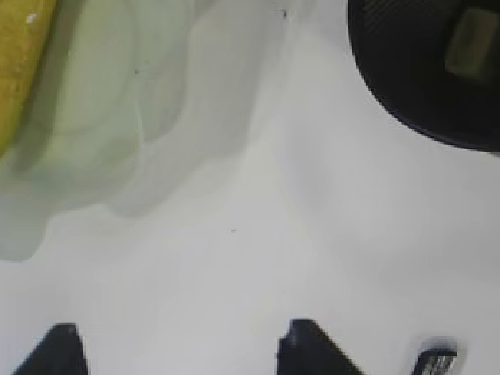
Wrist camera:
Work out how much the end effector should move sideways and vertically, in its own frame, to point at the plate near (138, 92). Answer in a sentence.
It's 2 cm left and 3 cm down in the gripper's frame.

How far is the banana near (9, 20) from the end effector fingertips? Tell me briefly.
29 cm.

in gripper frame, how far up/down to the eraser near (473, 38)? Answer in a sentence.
It's 2 cm up in the gripper's frame.

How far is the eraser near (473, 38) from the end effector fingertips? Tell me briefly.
18 cm.

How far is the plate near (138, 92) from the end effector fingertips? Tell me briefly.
26 cm.

